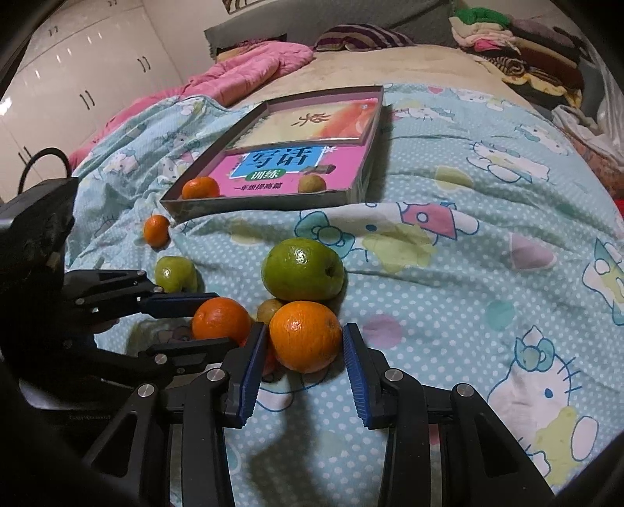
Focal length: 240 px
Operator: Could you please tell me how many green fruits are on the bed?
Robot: There are two green fruits on the bed.
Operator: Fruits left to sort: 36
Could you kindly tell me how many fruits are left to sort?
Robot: There are 36 fruits left to sort.
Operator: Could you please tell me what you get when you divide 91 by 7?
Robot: Thirteen
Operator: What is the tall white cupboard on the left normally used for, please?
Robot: Storing clothes and other belongings
Operator: Find which of the pink quilt near 250,74 and the surface at 451,104 lies farther from the camera.
Robot: The pink quilt near 250,74.
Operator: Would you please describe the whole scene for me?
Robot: A black gripper is reaching towards some round fruits on a bed with a light blue, polka-dotted cartoon cover. Behind the fruits is a shallow box with a colourful printed surface, and further back are a pink blanket and a pile of folded fabric.
